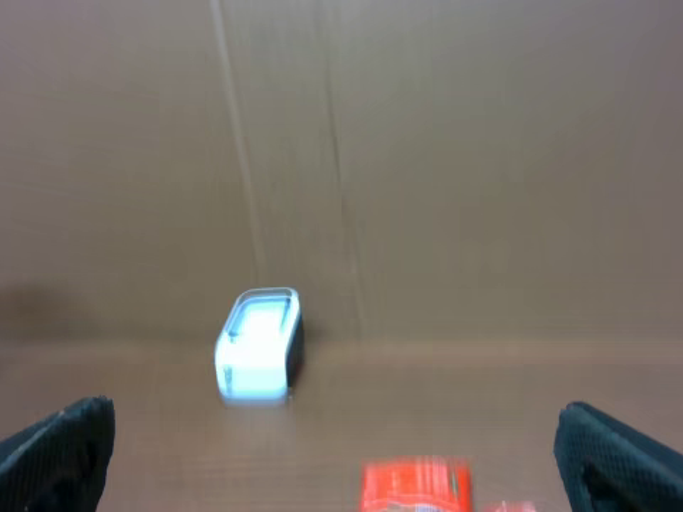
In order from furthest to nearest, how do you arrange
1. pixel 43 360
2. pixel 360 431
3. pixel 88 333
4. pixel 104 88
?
pixel 88 333
pixel 43 360
pixel 104 88
pixel 360 431

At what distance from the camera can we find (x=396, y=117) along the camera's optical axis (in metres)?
0.582

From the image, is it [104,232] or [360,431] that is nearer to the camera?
[360,431]

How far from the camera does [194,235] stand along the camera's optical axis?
2.315 feet

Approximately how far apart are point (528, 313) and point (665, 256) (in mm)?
168

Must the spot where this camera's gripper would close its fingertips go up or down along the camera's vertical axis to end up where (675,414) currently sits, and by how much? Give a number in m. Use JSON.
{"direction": "down", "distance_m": 0.112}

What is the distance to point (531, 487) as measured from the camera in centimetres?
36.6

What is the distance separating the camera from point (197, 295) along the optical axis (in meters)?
0.734

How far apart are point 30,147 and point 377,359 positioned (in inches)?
25.83

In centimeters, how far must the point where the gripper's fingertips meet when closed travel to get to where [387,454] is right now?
36.7

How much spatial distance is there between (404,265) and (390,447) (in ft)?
0.856

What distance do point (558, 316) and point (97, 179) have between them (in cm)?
71.0

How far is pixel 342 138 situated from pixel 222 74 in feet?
0.618

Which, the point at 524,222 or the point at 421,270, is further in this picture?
the point at 421,270

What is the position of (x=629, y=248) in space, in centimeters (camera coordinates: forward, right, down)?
(55.2, 34.6, -1.0)

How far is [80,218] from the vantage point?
0.758 meters

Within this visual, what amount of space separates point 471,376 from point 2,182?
824 mm

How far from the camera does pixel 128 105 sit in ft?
2.218

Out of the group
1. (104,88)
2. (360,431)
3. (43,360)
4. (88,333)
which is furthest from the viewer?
(88,333)

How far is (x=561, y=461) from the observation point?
3.71 inches

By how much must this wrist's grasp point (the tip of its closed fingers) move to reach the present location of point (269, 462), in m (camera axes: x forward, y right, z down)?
(0.341, -0.067, 0.162)

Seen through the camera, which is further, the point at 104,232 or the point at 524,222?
the point at 104,232

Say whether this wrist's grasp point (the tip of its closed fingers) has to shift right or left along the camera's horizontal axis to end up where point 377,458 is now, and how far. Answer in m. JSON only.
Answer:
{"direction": "right", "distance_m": 0.034}

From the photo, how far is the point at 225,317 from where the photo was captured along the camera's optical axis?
0.730m

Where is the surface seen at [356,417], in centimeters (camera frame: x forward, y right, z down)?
(48.9, 1.6, 17.1)

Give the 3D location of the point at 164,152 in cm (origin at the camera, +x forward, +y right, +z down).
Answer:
(68.2, -26.3, -15.4)

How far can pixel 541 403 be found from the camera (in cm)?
47.1
